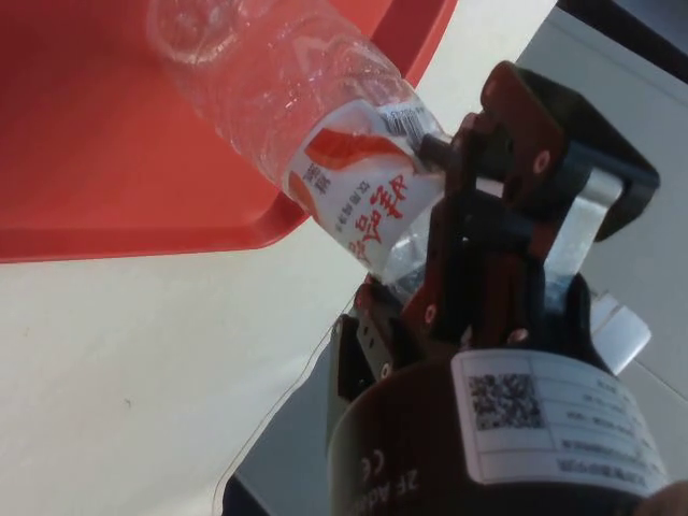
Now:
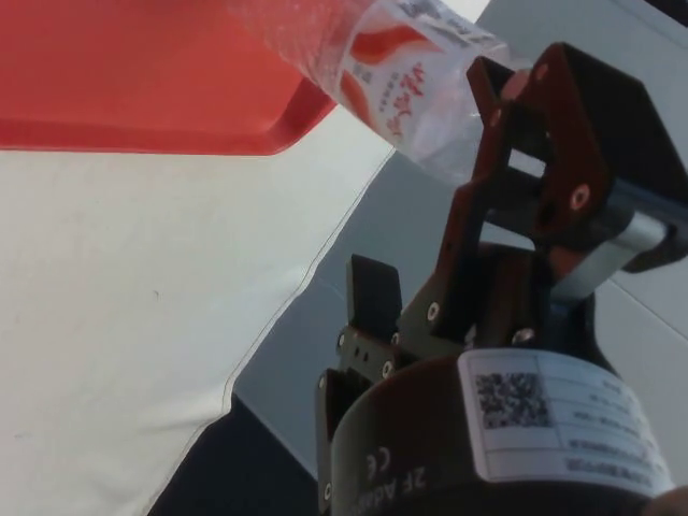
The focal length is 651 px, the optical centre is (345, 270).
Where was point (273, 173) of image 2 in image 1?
[265, 265]
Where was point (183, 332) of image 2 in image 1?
[164, 438]
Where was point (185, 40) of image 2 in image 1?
[150, 132]
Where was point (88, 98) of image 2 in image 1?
[28, 202]
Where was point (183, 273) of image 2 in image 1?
[161, 378]
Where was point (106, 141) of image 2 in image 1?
[52, 249]
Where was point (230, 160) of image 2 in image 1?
[213, 256]
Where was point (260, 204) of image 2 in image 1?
[251, 298]
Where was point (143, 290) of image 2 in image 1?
[112, 401]
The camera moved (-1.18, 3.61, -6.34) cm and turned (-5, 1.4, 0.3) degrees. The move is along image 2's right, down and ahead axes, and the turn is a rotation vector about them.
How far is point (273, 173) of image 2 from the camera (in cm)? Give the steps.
Match in image 1: (265, 265)
Lens distortion: small
With the camera's turn undone = (265, 265) rotated by (5, -1.4, -0.3) degrees = (248, 208)
Parallax in y = 208 - 173 = 35 px
Pixels from centre = 208 - 270 = -62 px
Depth = (focal length * move down - pixels from centre * move ahead) / parallax = (651 * 3.61 - (-62) * (-6.34)) / 35 = (2350.11 - 393.08) / 35 = 1957.03 / 35 = 55.9 cm
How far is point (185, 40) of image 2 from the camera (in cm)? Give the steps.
Match in image 1: (150, 132)
Lens distortion: small
With the camera's turn undone = (150, 132) rotated by (5, -1.4, -0.3) degrees = (127, 71)
Parallax in x = 127 - 185 = -58 px
Pixels from centre = 127 - 345 = -218 px
Depth = (focal length * move right - pixels from centre * move ahead) / parallax = (651 * (-1.18) - (-218) * (-6.34)) / (-58) = (-768.18 - 1382.12) / (-58) = -2150.3 / (-58) = 37.1 cm
